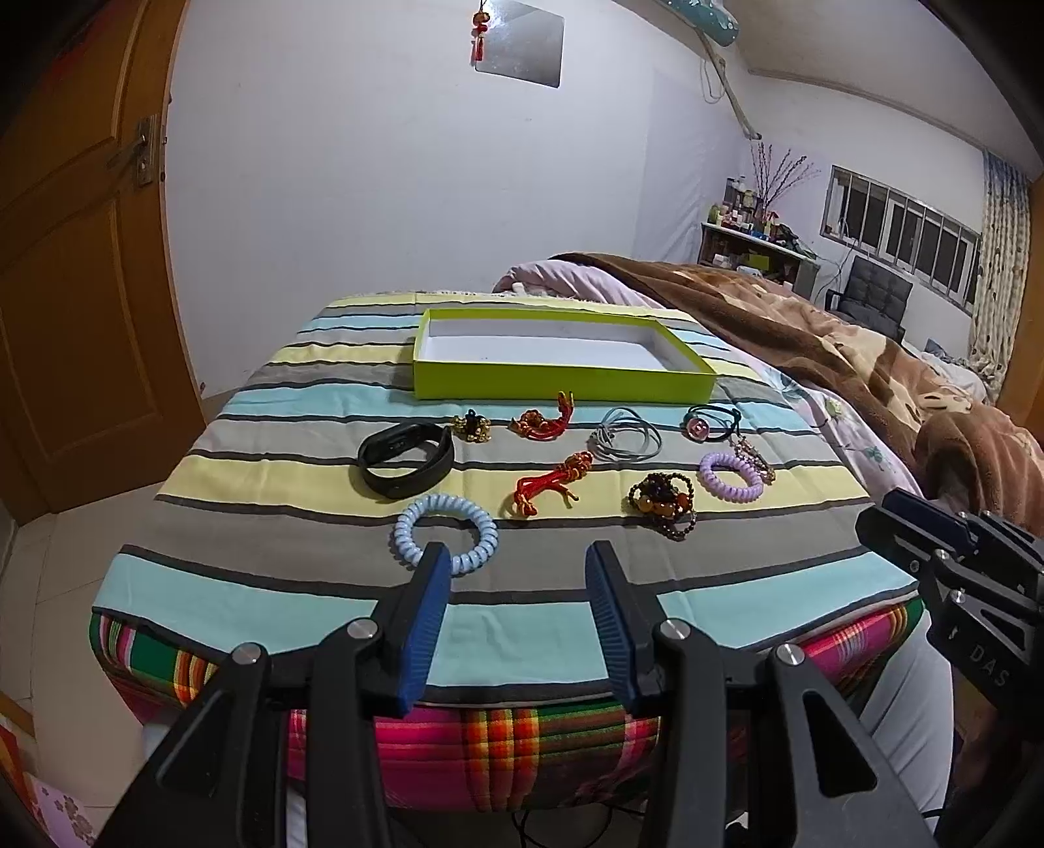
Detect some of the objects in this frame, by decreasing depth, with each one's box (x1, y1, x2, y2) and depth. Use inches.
- green box: [413, 307, 716, 406]; 16.3 in
- black cord bracelet: [683, 404, 741, 442]; 12.4 in
- red string bracelet: [509, 391, 575, 441]; 12.0 in
- purple coil hair tie: [698, 452, 764, 503]; 10.3 in
- red string bracelet: [514, 451, 594, 517]; 10.3 in
- black fitness band: [358, 423, 454, 500]; 10.1 in
- brown beaded bracelet: [628, 472, 696, 541]; 9.1 in
- light blue coil bracelet: [393, 493, 499, 577]; 7.6 in

